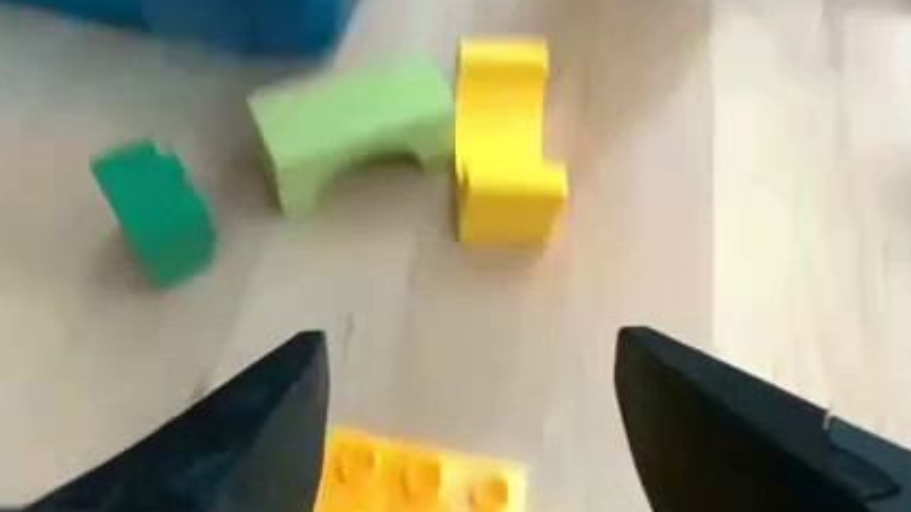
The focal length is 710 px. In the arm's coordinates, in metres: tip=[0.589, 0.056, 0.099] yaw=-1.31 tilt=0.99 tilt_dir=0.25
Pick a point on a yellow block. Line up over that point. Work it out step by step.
Yellow block: pixel (419, 504)
Where the gripper would land: (441, 501)
Offset right in the picture ≈ -0.004 m
Offset up in the picture ≈ -0.001 m
Picture right, in the arm's axes = (cos(yaw), sin(yaw)) = (cos(-1.31), sin(-1.31)) = (0.258, -0.966)
Picture up, in the arm's axes = (-sin(yaw), cos(yaw)) = (0.966, 0.258)
Move = offset right × picture right + offset up × picture up = -0.004 × (0.258, -0.966) + (-0.001) × (0.966, 0.258) = (-0.002, 0.004) m
Target = tip + move = (0.589, 0.056) + (-0.002, 0.004) = (0.587, 0.060) m
Length of the move = √((-0.002)² + 0.004²) = 0.004 m
Lined up before the move (within 0.02 m)? 0.004 < 0.02, so yes
